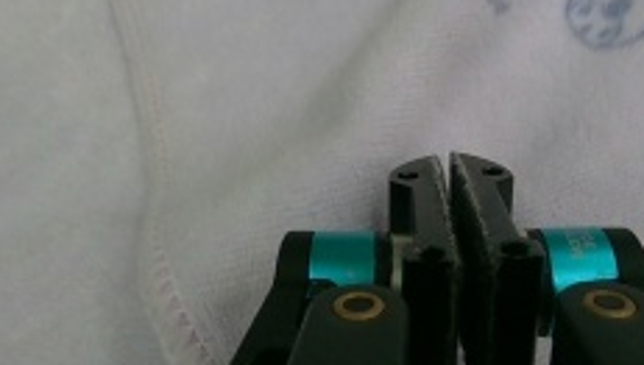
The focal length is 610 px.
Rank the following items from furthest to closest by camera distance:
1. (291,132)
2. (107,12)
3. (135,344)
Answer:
(107,12), (291,132), (135,344)

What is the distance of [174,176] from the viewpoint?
5.53 inches

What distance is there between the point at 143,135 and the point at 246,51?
3.3cm

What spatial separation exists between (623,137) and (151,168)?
0.340 feet

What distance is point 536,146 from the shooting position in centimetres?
12.6

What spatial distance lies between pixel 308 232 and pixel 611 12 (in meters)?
0.097

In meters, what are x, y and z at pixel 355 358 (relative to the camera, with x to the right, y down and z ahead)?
(0.004, 0.018, 0.062)

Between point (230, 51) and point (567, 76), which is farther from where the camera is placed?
point (230, 51)

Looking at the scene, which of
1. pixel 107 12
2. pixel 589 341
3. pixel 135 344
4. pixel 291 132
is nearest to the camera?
pixel 589 341

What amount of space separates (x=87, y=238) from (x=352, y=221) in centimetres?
6.1

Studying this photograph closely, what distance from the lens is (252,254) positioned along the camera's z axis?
0.105 m

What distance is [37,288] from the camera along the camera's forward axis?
0.132 m

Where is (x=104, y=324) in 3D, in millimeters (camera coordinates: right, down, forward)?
(-43, 28, 125)

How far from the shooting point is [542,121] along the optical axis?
12.8 cm

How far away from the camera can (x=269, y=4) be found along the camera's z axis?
16.2 centimetres

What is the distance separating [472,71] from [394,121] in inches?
1.16

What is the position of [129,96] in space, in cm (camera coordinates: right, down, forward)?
(-4.6, -2.1, 15.3)

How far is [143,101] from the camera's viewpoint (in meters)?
0.152

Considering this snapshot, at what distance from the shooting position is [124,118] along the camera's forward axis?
0.491ft

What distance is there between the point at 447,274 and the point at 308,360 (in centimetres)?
2.4

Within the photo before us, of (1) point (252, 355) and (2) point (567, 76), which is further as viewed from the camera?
(2) point (567, 76)

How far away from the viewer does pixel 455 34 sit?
0.141 meters

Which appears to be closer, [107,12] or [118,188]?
[118,188]
